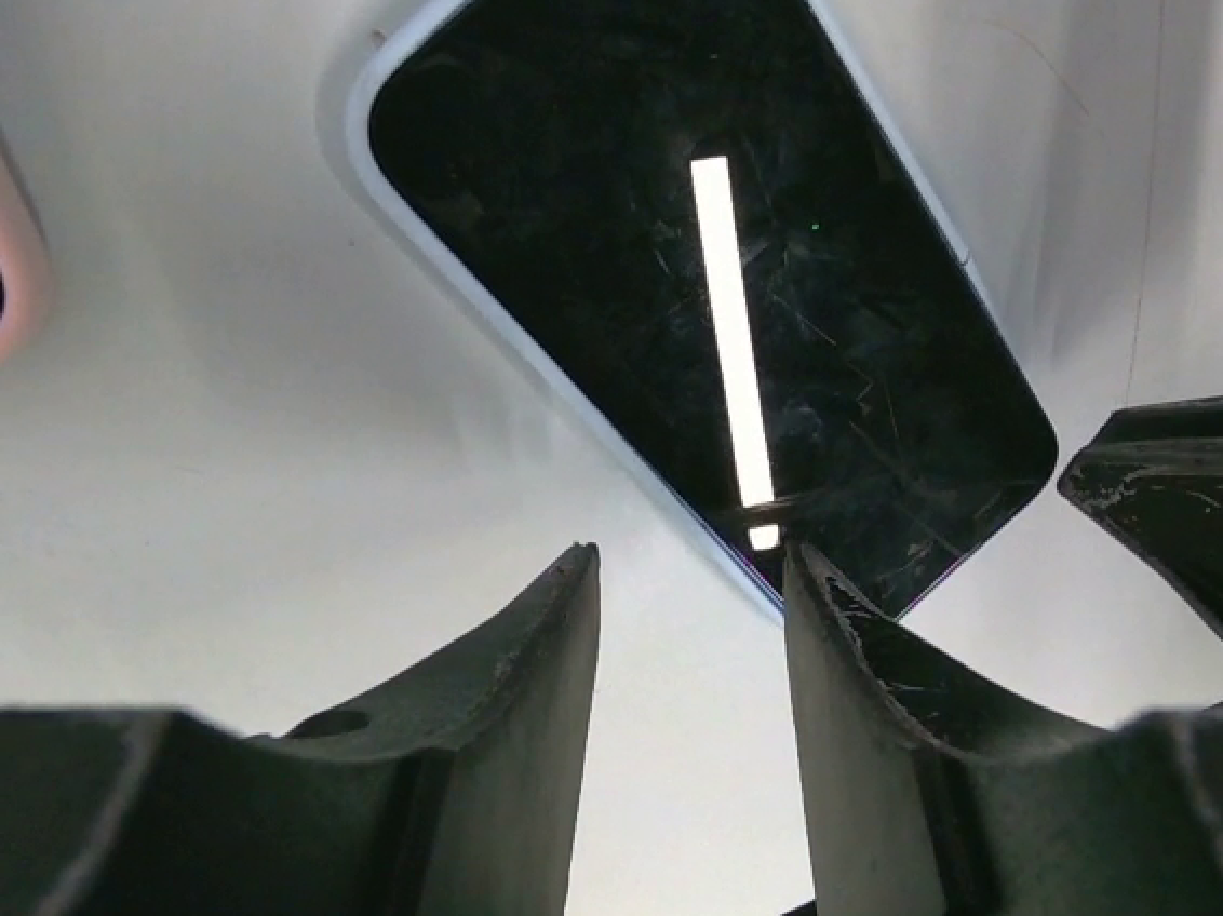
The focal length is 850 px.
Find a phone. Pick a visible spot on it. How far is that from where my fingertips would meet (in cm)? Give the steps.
Where the fingertips would meet: at (688, 569), depth ≈ 14.9 cm
Phone: at (636, 147), depth ≈ 14.0 cm
Forward = object depth − fingertip depth = 14.0 − 14.9 = -0.9 cm
Right of the fingertips ≈ -0.9 cm
Down from the fingertips ≈ -7.1 cm
Total distance = √(forward² + right² + down²) = √((-0.9)² + (-0.9)² + (-7.1)²) = 7.2 cm
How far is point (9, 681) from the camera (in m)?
0.141
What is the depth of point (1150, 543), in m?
0.179
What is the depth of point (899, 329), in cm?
17.2
